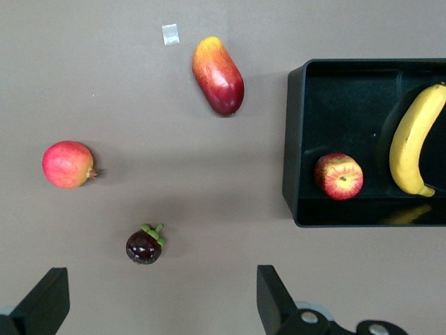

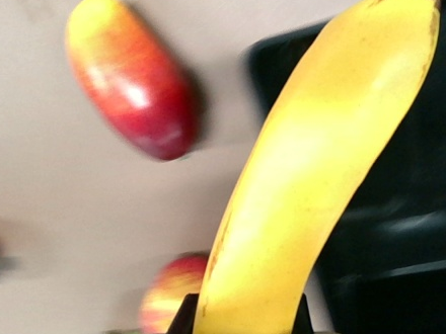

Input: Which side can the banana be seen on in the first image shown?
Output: Right.
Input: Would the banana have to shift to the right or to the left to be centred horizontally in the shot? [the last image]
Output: Left.
